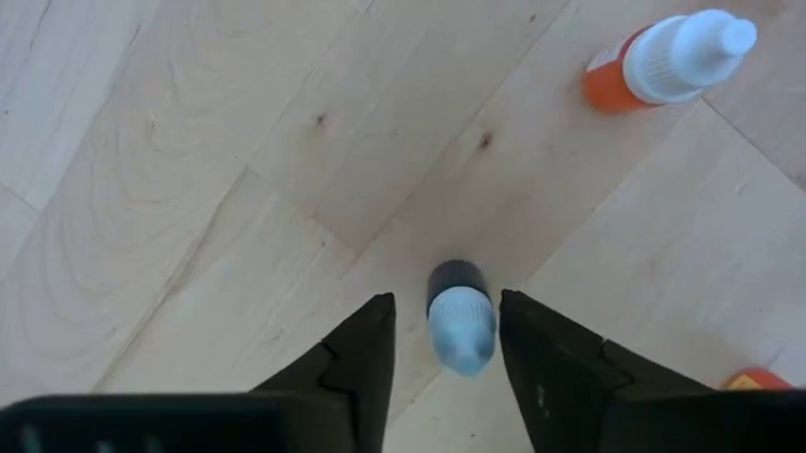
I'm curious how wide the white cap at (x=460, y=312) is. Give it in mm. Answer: 15
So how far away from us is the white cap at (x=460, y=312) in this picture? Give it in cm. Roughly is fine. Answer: 10
